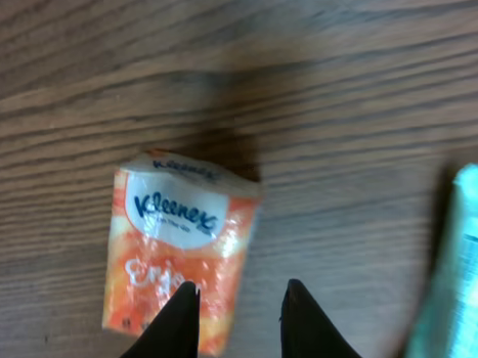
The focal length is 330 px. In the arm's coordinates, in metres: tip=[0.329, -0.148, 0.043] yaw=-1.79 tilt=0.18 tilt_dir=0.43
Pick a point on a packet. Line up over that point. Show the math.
Packet: pixel (185, 207)
Spot straight below the gripper: (241, 252)
Gap right in the image ≈ -0.018 m
Gap up in the image ≈ 0.017 m
Image right, in the arm's axes = (cos(yaw), sin(yaw)) = (cos(-1.79), sin(-1.79)) = (-0.217, -0.976)
Image up, in the arm's axes = (-sin(yaw), cos(yaw)) = (0.976, -0.217)
Move = gap right · image right + gap up · image up = -0.018 · (-0.217, -0.976) + 0.017 · (0.976, -0.217) = (0.020, 0.014) m
Target = tip + move = (0.329, -0.148) + (0.020, 0.014) = (0.349, -0.134) m
Distance to move = √(0.020² + 0.014²) = 0.024 m
Lined up to begin with (within 0.02 m)? 0.024 ≥ 0.02, so no
